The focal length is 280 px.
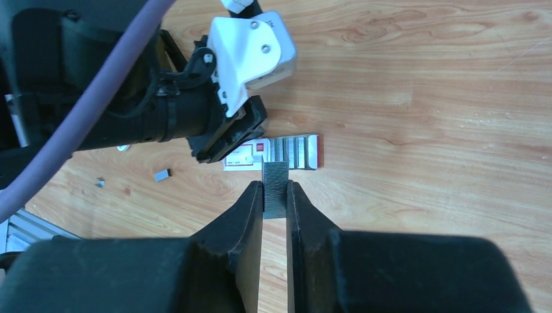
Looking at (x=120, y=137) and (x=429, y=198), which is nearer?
(x=120, y=137)

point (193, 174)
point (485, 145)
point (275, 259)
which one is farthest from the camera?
point (193, 174)

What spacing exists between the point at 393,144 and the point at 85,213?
55.2cm

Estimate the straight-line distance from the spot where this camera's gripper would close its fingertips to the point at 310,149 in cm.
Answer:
17.3

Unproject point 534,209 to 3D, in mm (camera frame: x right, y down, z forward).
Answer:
(221, 46, 234)

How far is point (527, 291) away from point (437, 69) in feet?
0.684

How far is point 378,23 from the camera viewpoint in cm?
29.2

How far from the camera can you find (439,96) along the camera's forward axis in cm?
26.6

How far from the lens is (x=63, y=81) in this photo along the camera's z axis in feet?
0.494

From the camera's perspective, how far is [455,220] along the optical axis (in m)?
0.259

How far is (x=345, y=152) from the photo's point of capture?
306 millimetres

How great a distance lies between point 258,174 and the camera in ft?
1.168

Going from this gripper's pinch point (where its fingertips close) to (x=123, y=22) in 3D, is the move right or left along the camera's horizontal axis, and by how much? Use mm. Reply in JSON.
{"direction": "left", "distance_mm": 67}

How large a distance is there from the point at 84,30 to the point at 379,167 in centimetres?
26.6

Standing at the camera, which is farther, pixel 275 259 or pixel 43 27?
pixel 275 259

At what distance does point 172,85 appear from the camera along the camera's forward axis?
0.215 meters

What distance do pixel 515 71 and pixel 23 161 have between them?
0.367 m

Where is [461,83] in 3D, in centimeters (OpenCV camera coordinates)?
(17.5, -6.6, 25.8)

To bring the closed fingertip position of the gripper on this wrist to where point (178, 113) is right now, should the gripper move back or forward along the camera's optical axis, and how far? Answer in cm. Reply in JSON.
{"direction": "forward", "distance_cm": 7.0}

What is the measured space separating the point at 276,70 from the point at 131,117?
10.6 centimetres

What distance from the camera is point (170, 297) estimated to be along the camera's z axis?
0.102 ft

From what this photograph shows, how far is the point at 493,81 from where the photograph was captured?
247 millimetres

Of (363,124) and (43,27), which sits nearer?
(43,27)

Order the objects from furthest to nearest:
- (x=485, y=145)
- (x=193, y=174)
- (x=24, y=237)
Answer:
1. (x=24, y=237)
2. (x=193, y=174)
3. (x=485, y=145)

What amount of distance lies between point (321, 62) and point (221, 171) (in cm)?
19.0

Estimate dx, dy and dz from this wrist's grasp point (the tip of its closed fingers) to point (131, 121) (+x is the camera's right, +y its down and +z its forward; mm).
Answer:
(-94, -42, 48)

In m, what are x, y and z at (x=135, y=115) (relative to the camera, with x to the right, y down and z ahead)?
(-0.096, -0.028, 0.193)
